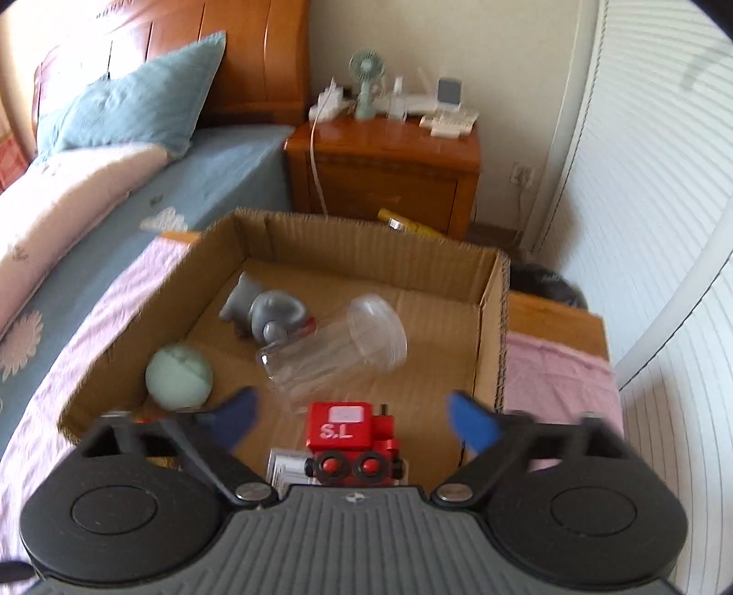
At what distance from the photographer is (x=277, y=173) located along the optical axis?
803 millimetres

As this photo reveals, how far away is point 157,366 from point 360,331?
15.7cm

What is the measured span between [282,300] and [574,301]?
76.8 cm

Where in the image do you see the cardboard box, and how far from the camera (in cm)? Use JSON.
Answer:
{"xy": [367, 256], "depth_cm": 29.9}

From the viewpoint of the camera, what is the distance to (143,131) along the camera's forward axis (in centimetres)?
69.3

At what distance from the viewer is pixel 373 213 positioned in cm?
86.3

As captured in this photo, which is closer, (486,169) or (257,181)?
(257,181)

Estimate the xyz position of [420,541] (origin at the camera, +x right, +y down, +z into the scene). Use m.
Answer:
(0.010, 0.037, 0.046)

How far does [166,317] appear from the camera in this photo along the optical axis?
0.816 ft

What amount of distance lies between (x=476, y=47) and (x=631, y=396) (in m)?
1.000

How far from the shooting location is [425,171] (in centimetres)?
73.4

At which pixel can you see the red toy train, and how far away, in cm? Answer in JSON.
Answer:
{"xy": [351, 426], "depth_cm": 18.4}

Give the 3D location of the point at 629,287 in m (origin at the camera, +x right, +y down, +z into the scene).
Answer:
(0.543, -0.054, 0.523)

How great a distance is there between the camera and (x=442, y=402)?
9.20 inches

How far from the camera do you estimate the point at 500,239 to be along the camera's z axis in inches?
48.50

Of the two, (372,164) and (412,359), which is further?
(372,164)

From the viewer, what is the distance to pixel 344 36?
2.622 feet

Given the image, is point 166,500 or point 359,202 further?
point 359,202

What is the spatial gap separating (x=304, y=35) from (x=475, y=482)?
3.443ft
